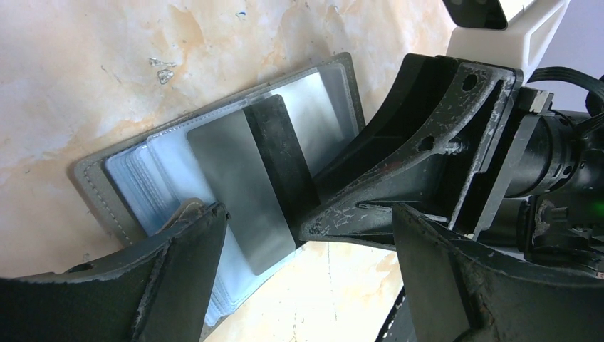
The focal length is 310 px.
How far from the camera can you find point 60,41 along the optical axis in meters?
0.12

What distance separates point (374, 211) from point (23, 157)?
151mm

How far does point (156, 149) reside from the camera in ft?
0.44

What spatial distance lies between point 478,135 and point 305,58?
11.6cm

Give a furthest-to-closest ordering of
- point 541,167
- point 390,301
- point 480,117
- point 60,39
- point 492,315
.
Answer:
point 390,301 > point 541,167 > point 480,117 > point 60,39 > point 492,315

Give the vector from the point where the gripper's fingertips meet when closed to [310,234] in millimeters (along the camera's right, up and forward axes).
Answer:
(2, -14, 12)

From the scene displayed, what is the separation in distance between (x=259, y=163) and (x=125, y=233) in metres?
0.07

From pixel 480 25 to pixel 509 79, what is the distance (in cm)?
4.5

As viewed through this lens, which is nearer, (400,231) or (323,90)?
(400,231)

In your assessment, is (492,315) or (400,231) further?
(400,231)

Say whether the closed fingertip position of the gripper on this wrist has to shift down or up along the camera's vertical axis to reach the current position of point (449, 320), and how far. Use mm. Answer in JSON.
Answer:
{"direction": "down", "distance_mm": 24}

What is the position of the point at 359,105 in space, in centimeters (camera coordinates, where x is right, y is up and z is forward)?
(4.1, 5.1, 24.0)

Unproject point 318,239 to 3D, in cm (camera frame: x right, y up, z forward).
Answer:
(0.6, -3.6, 16.4)

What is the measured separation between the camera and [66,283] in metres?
0.05

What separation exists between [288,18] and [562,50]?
50.3 cm

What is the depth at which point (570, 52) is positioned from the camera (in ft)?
1.53

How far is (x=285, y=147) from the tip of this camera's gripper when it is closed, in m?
0.05

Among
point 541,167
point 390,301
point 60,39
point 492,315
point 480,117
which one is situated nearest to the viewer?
point 492,315

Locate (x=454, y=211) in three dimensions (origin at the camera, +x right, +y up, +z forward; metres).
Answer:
(0.076, -0.021, 0.159)

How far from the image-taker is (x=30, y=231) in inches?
4.40

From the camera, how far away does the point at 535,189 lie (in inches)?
7.23

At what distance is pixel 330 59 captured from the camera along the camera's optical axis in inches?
8.60

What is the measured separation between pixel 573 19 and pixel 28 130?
0.62 meters

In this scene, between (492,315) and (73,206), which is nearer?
(492,315)

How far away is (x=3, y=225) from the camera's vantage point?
0.351ft

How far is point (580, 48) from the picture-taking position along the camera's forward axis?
0.46 m

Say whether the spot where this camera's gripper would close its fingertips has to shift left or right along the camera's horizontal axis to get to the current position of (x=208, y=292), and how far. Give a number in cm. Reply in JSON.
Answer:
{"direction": "left", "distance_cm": 4.0}
